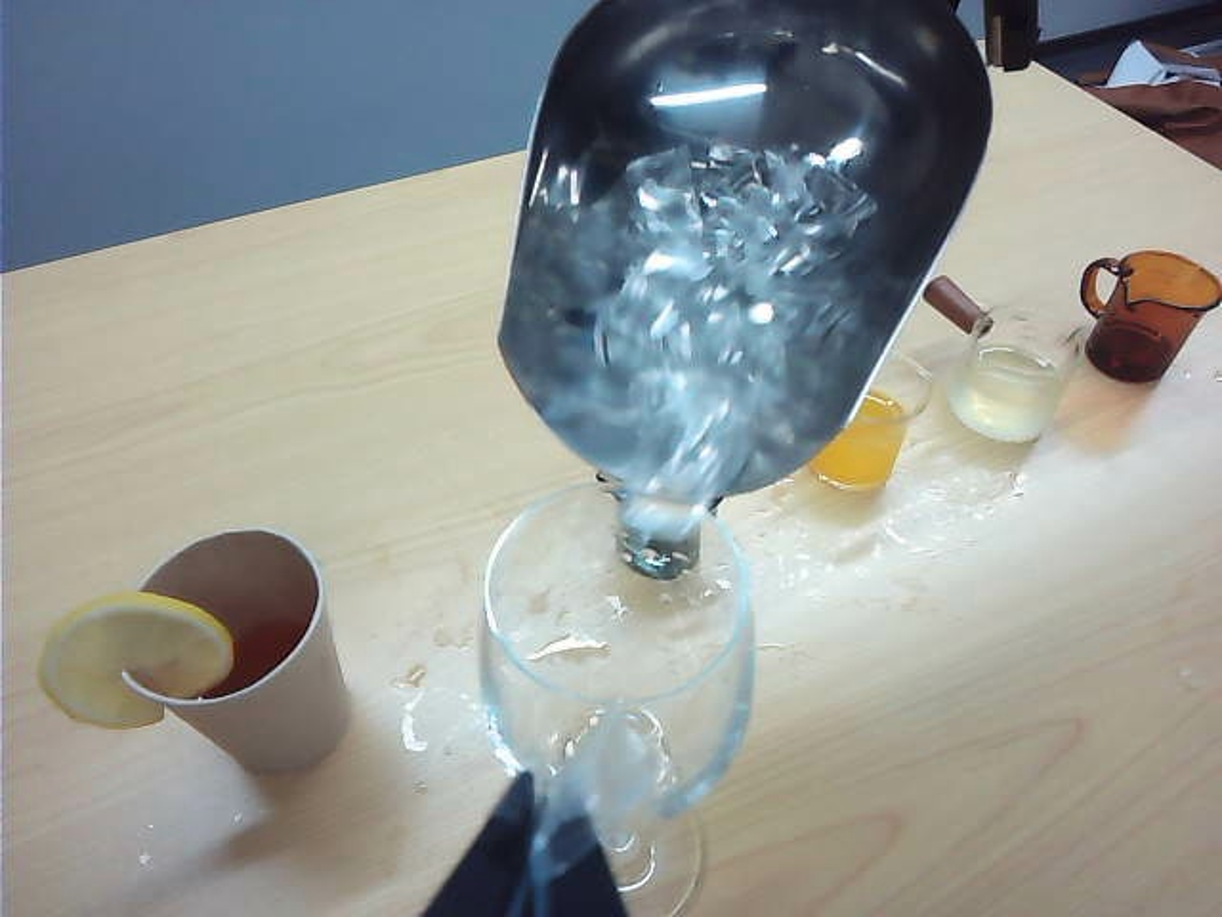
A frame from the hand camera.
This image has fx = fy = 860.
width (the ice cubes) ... 0.08 metres.
